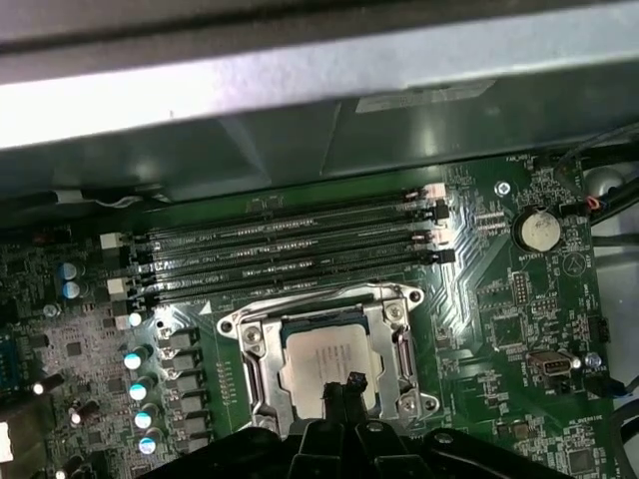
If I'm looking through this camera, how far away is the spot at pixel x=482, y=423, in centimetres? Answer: 20.2 centimetres
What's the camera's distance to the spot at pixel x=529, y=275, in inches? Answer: 7.9 inches
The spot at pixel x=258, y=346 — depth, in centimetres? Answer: 19.3 centimetres
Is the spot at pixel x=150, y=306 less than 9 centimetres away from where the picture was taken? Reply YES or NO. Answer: NO
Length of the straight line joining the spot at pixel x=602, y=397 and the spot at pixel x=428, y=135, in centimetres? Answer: 16.8 centimetres
